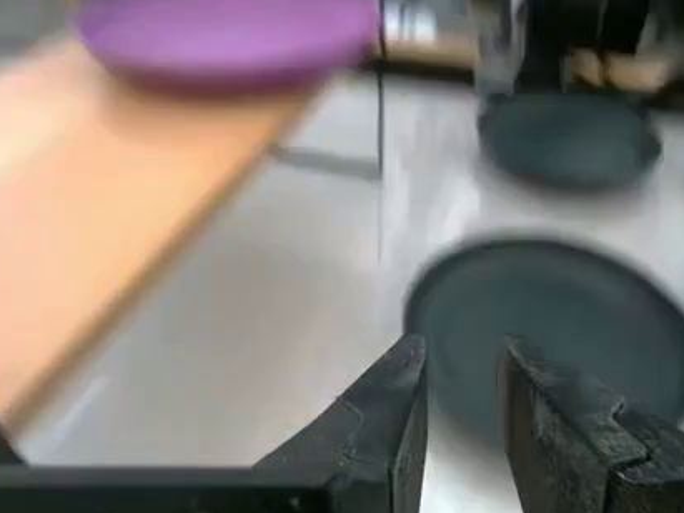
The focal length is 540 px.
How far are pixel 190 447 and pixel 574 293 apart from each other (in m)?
0.28

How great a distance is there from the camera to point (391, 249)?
0.45 metres

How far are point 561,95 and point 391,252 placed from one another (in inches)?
12.72

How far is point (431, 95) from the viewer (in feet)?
2.13

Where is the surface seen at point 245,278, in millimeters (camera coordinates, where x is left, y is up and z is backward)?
(72, -17, -429)

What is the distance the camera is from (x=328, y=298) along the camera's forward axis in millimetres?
408

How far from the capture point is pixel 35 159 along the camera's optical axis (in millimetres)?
288

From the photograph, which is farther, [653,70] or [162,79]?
[653,70]

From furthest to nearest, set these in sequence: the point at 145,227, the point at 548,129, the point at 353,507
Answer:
the point at 548,129, the point at 145,227, the point at 353,507

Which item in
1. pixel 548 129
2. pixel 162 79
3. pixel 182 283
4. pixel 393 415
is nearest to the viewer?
pixel 393 415

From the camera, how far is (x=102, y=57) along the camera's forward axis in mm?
322

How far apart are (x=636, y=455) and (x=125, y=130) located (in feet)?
0.98

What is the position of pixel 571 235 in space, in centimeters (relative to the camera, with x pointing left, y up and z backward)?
(-19.9, 1.8, -44.5)

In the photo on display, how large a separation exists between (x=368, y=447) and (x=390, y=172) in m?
0.48

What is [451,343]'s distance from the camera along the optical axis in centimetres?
36.0

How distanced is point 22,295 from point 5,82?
190 mm

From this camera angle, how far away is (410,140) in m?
0.57

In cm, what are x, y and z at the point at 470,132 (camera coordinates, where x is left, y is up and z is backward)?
(-14.2, 13.6, -58.1)

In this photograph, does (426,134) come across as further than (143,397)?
Yes

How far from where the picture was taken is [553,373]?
0.08 m

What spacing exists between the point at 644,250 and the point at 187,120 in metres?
0.36

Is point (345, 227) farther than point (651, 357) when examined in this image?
Yes

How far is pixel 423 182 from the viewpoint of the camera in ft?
1.69
